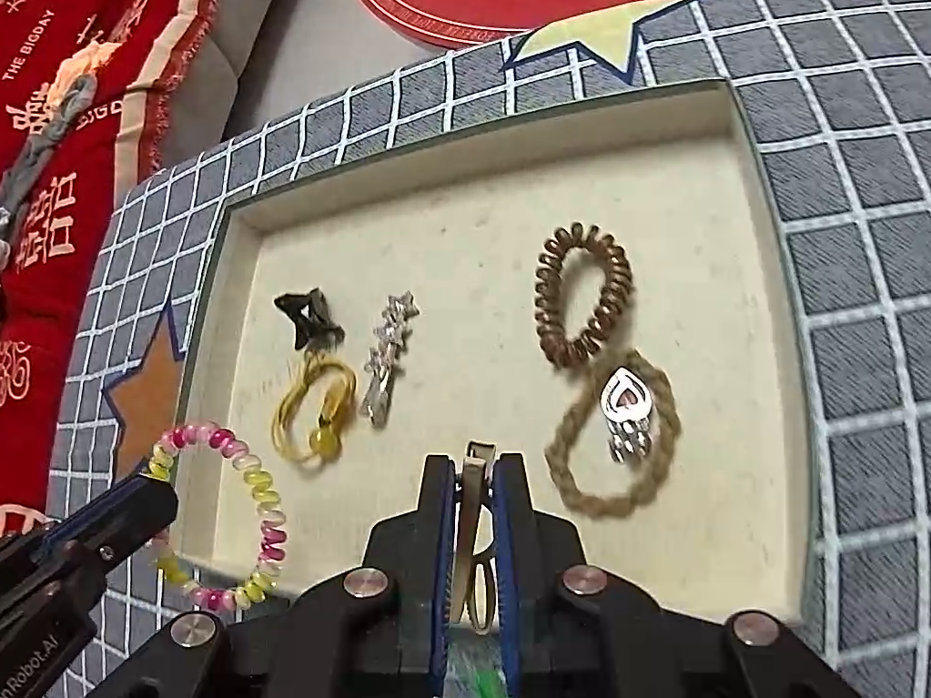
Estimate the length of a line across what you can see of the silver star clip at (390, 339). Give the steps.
True span: about 6.1 cm
Endpoints: (368, 419), (404, 293)
Span in pixels = sqrt((404 - 368)^2 + (419 - 293)^2) = 131 px
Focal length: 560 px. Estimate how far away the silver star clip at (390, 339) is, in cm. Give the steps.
Distance from the camera = focal length * true span / span in pixels = 560 * 6.1 / 131 = 26.1 cm
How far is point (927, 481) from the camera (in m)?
0.146
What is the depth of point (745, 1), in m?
0.246
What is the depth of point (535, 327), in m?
0.233
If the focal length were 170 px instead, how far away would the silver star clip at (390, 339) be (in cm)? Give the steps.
Distance from the camera = focal length * true span / span in pixels = 170 * 6.1 / 131 = 7.9 cm
